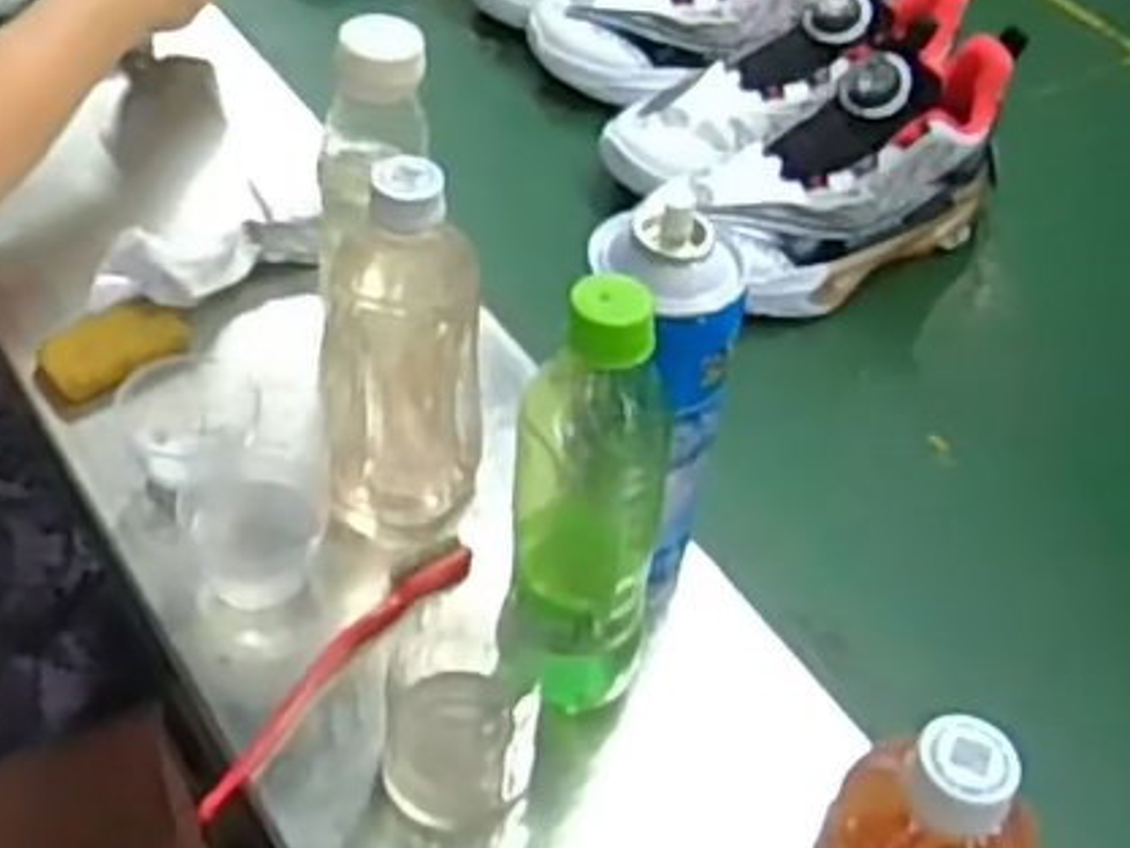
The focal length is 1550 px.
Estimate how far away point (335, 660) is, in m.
0.65
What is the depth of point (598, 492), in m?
0.57
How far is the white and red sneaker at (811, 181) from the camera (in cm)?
90.8
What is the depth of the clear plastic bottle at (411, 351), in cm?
67.6
